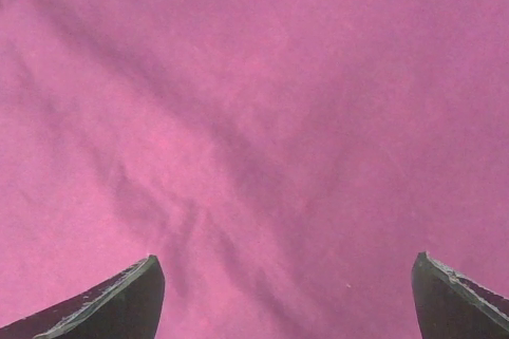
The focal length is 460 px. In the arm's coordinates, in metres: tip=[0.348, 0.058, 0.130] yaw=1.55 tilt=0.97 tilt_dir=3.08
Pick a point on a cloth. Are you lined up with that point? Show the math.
Cloth: at (282, 124)
Spot straight below the gripper: (276, 260)
Gap right in the image ~ 0.003 m
Gap up in the image ~ 0.081 m
Image right, in the arm's axes = (cos(yaw), sin(yaw)) = (cos(1.55), sin(1.55)) = (0.021, 1.000)
Image up, in the arm's axes = (-sin(yaw), cos(yaw)) = (-1.000, 0.021)
Move = gap right * image right + gap up * image up = 0.003 * (0.021, 1.000) + 0.081 * (-1.000, 0.021) = (-0.081, 0.005) m
Goal = tip + move = (0.348, 0.058) + (-0.081, 0.005) = (0.267, 0.063) m
Length of the move = sqrt((-0.081)**2 + 0.005**2) = 0.081 m
Lined up (within 0.02 m)? 0.081 >= 0.02, so no
